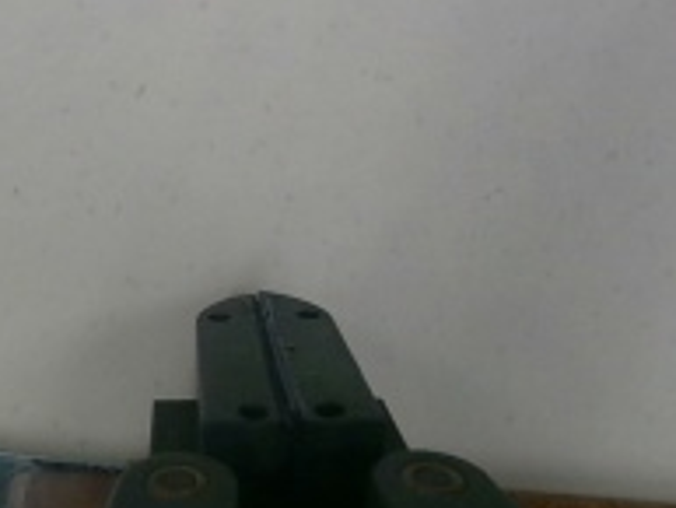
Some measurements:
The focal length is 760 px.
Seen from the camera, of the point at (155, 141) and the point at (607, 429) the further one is the point at (607, 429).
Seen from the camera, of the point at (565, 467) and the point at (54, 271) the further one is the point at (565, 467).
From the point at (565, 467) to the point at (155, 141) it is 3.3 inches.
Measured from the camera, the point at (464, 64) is 4.7 inches away.
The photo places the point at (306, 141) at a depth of 4.5 inches.
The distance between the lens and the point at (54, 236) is 4.1 inches.
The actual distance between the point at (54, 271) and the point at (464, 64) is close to 2.7 inches.
